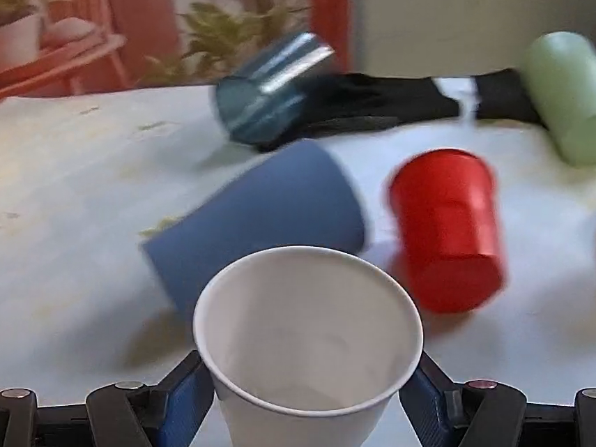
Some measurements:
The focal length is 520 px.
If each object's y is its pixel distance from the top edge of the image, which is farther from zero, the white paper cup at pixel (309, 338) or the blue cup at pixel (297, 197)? The white paper cup.
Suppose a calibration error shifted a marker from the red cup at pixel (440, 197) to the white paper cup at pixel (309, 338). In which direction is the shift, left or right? Left.
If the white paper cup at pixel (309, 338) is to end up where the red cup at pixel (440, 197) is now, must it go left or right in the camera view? Right.
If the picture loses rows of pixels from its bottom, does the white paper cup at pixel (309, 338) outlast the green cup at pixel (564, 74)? No.
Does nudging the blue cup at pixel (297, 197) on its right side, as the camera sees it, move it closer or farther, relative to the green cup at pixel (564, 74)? Farther.
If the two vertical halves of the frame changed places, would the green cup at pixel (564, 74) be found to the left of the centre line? Yes.
